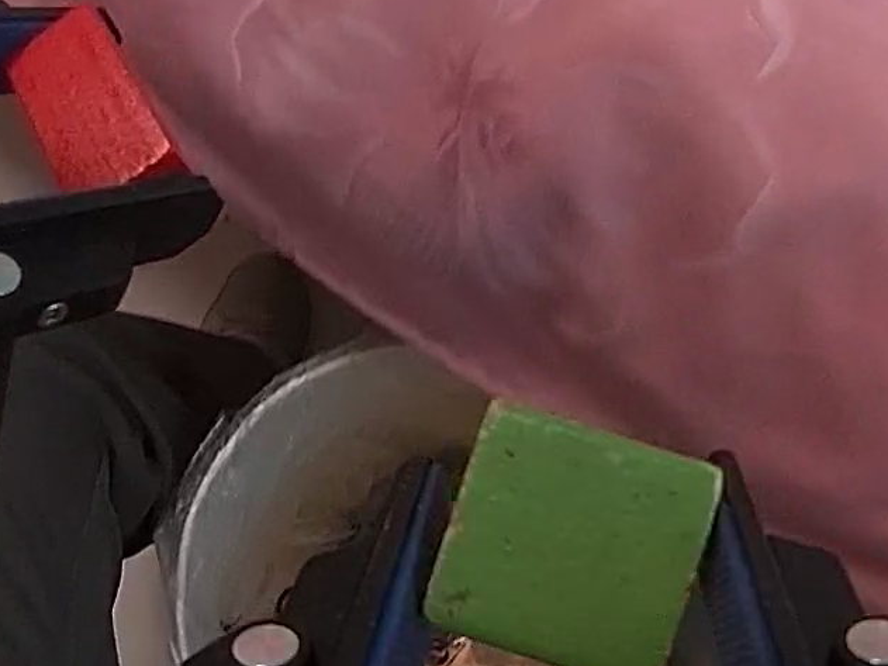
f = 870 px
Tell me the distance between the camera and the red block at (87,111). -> About 12.4 centimeters.
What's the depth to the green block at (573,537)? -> About 9.7 centimeters.
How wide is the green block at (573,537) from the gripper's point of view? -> About 2.9 centimeters.
